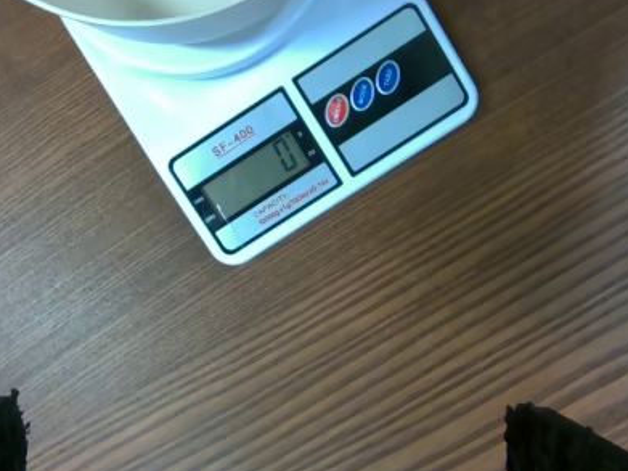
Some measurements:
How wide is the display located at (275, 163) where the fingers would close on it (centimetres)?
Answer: 2.0 centimetres
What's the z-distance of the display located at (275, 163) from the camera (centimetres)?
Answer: 25.5 centimetres
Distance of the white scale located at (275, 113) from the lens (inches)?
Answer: 9.9 inches
